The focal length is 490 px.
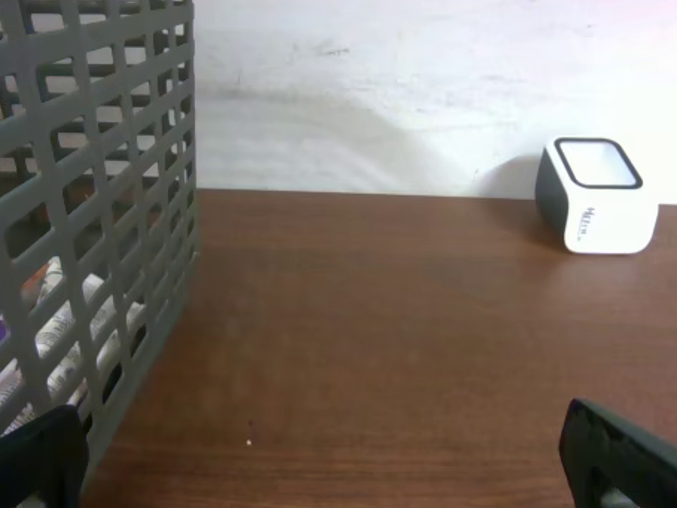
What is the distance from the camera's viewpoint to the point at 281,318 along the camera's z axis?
1.301ft

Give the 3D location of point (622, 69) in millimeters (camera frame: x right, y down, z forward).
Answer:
(317, -206, 544)

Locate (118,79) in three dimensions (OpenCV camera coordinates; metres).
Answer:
(-0.098, -0.078, 0.212)

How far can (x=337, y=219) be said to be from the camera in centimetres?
55.9

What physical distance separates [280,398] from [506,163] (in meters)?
0.43

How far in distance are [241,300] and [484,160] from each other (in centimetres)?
36.1

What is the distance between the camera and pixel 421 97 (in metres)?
0.57

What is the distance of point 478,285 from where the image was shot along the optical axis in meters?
0.45

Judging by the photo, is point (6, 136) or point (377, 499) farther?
point (377, 499)

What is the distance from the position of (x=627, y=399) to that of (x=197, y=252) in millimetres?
336

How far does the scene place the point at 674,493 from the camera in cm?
6.6

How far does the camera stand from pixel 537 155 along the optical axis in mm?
599

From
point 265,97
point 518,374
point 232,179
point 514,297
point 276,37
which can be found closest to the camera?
point 518,374

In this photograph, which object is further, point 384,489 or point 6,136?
point 384,489

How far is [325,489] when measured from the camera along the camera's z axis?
10.44 inches

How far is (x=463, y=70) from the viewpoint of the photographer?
0.55 meters

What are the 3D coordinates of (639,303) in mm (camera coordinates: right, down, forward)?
(266, 44, 430)

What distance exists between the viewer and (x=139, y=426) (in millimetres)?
298

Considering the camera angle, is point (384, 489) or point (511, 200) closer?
point (384, 489)

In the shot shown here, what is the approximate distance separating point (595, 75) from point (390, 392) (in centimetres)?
44.7

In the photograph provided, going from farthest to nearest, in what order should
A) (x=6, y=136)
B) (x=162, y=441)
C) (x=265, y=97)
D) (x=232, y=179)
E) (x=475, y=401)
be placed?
1. (x=232, y=179)
2. (x=265, y=97)
3. (x=475, y=401)
4. (x=162, y=441)
5. (x=6, y=136)

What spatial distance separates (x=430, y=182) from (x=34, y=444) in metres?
0.59

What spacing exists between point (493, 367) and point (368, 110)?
0.35m
